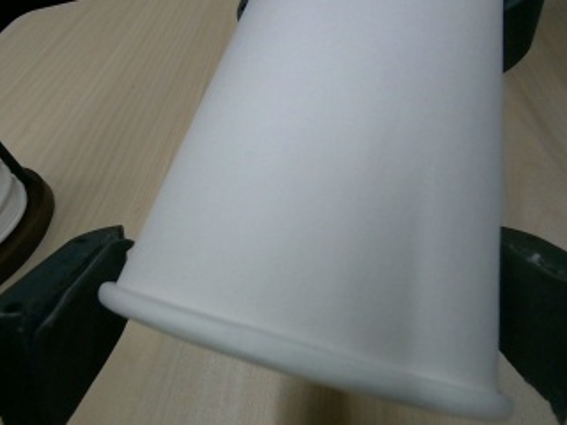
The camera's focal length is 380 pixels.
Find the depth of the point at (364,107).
7.0 cm
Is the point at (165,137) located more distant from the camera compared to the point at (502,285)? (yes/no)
yes
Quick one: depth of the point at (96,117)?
29.3 cm
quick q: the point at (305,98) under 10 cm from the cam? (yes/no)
yes
